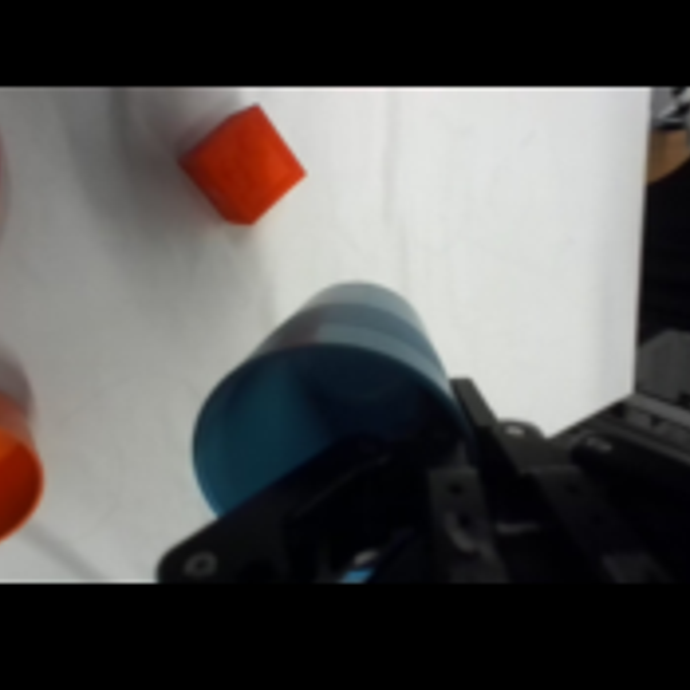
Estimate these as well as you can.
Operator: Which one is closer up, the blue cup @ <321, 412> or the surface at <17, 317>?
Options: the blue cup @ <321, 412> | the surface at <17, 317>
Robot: the blue cup @ <321, 412>
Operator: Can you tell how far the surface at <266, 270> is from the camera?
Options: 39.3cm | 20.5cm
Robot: 39.3cm
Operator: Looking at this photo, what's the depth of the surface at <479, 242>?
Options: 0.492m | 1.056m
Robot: 0.492m
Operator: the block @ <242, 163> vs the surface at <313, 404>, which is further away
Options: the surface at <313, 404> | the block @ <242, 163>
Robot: the block @ <242, 163>
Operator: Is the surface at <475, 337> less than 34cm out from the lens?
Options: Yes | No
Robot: No
